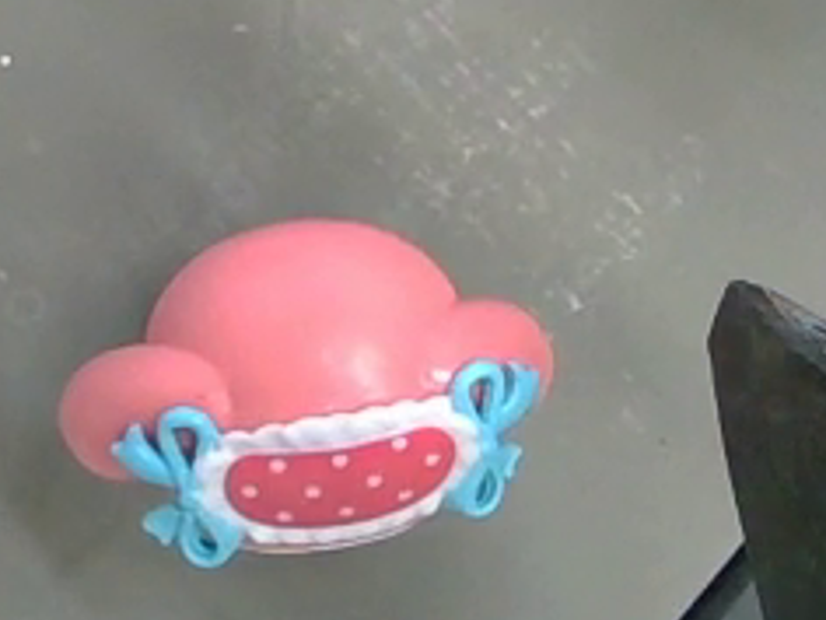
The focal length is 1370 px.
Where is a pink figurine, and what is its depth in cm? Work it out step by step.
Position in the image: (313, 394)
Endpoints: (65, 430), (547, 342)
Size in the image = √((547 - 65)² + (430 - 342)²) = 490 px
Real size ≈ 5.8 cm
Distance = focal length × real size / size in the image = 1370 × 5.8 / 490 = 16.2 cm
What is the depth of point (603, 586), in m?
0.202
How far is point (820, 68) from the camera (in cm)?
22.2
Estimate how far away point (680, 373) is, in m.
0.210
